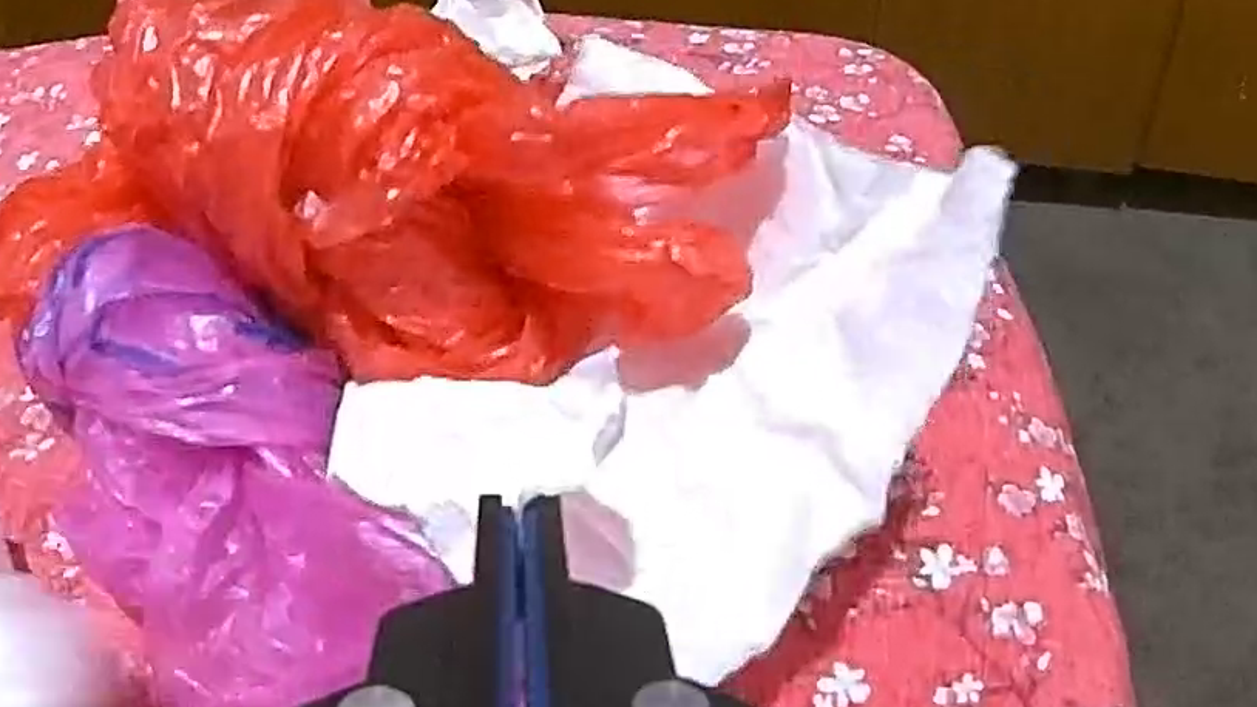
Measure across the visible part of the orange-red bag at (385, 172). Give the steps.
Real size ≈ 7.0 cm
Opposite edges: (352, 375), (412, 8)
Size in pixels = √((412 - 352)² + (375 - 8)²) = 372 px
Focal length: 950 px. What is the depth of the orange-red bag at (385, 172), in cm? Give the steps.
Distance = focal length × real size / size in pixels = 950 × 7.0 / 372 = 17.9 cm
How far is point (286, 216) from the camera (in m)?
0.166
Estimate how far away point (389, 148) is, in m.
0.162
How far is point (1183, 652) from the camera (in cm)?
61.6
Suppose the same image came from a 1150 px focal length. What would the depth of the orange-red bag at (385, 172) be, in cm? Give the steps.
Distance = focal length × real size / size in pixels = 1150 × 7.0 / 372 = 21.6 cm
